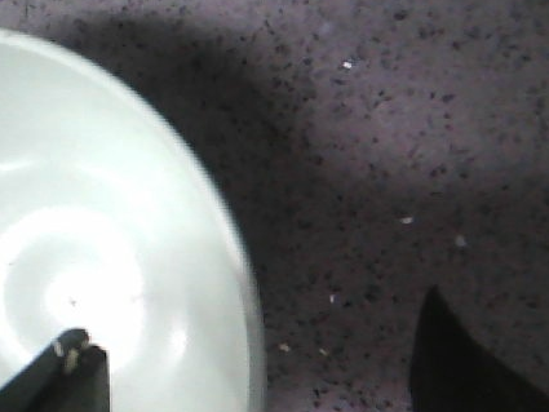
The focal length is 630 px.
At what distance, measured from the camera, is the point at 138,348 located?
18.0 centimetres

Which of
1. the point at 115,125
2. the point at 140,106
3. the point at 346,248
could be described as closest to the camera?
the point at 140,106

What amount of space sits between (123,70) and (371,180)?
0.250 feet

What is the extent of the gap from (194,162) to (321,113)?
61mm

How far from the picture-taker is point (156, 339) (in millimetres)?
179

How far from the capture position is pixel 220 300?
0.164m

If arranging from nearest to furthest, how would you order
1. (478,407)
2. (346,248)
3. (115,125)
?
(478,407) → (115,125) → (346,248)

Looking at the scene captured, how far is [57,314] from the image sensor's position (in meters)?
0.184

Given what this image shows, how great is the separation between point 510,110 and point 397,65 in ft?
0.099

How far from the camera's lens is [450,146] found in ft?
0.541

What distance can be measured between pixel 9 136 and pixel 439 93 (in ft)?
0.372

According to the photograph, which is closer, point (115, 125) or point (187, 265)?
point (115, 125)

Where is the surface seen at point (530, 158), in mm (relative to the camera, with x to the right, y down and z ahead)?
(63, -12, 162)

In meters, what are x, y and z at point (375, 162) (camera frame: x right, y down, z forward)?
(0.026, -0.012, 0.168)

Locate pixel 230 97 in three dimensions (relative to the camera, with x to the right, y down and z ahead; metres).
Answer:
(-0.012, -0.030, 0.174)

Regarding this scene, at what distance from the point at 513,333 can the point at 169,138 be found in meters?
0.101

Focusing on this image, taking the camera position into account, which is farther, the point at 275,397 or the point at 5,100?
the point at 275,397

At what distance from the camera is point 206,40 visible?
0.174 metres

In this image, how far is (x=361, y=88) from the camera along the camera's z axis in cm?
16.8

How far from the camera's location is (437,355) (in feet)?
0.330

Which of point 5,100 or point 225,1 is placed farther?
point 225,1

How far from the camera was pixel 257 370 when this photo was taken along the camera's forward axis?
11.7 centimetres
